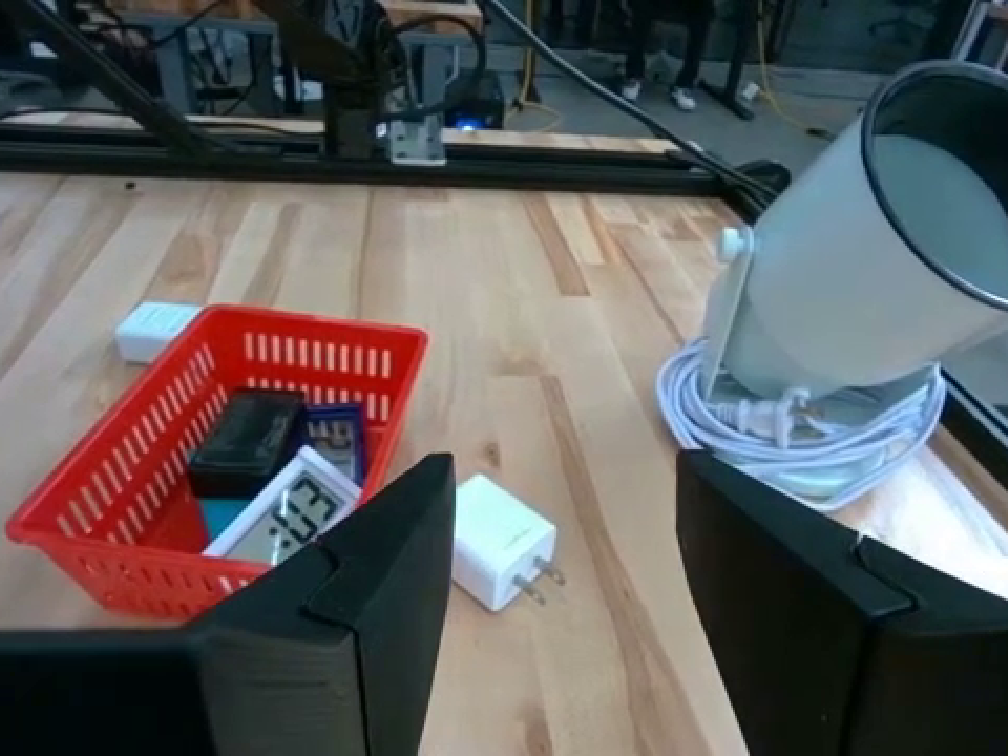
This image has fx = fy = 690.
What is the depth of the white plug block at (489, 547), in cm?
28.0
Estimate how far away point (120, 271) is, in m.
0.473
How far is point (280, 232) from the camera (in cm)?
54.6
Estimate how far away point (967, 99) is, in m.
0.282
